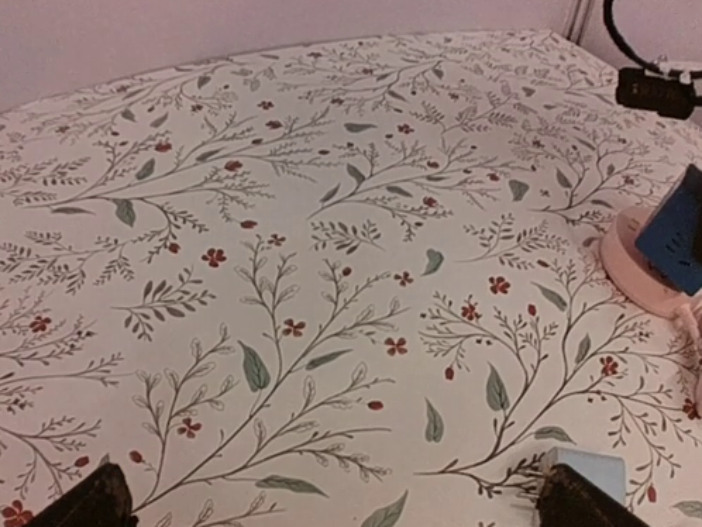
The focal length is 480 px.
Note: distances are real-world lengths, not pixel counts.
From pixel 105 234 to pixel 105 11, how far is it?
290mm

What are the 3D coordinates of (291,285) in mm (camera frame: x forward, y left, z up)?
(310, 39, -14)

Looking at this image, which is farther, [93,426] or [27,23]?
[27,23]

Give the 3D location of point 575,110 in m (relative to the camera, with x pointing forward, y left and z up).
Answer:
(0.538, -0.283, 0.189)

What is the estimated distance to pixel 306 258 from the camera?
0.33 metres

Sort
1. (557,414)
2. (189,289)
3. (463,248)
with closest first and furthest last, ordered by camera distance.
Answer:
(557,414)
(189,289)
(463,248)

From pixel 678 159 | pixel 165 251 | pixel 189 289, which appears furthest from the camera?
pixel 678 159

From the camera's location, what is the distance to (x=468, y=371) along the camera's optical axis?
0.28 meters

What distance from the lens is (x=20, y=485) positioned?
7.69 inches

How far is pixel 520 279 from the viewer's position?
33.3 cm

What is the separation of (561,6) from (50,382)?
3.067 feet

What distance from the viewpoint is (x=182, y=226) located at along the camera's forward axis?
337 mm

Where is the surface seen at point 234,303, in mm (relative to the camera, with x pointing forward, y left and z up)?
(296, 73, -25)

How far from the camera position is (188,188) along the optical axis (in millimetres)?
368

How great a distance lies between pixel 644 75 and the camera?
0.825ft

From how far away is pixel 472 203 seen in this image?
38.7cm

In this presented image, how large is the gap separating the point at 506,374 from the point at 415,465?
8.4cm

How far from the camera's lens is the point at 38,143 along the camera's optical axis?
0.40 metres

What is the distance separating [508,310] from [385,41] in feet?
1.51

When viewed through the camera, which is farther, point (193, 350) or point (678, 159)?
point (678, 159)

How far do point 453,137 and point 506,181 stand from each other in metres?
0.08

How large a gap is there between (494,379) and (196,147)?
31.2 centimetres

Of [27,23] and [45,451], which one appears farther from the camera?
[27,23]
